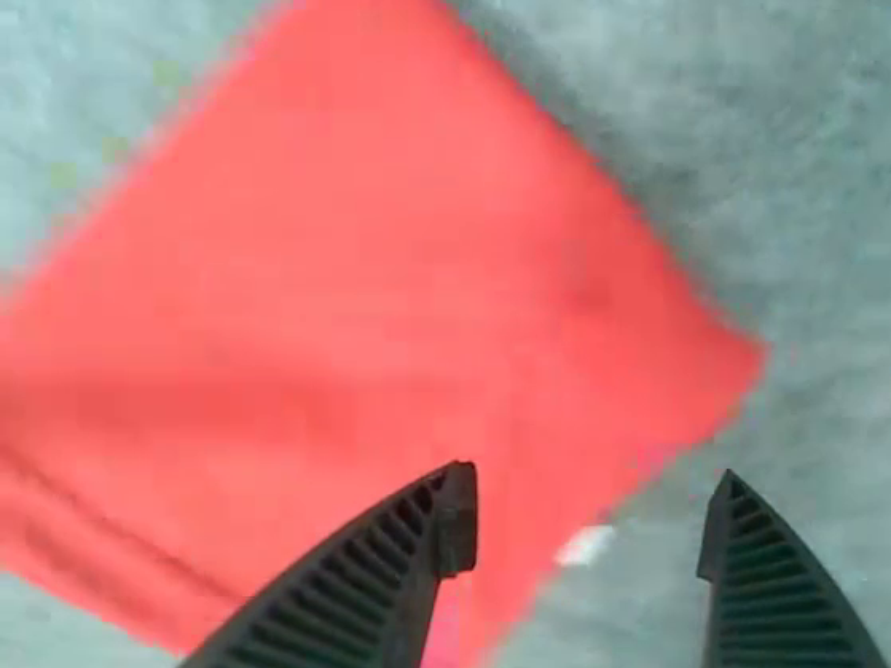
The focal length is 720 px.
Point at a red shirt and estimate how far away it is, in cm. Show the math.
Position in the image: (333, 334)
Edges: (110, 620), (578, 146)
Apparent size = √((578 − 110)² + (620 − 146)²) = 666 px
Actual size ≈ 19.7 cm
Distance = focal length × actual size / apparent size = 720 × 19.7 / 666 = 21.3 cm
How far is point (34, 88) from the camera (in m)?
0.185
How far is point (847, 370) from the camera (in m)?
0.196
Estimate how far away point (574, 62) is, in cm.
18.4
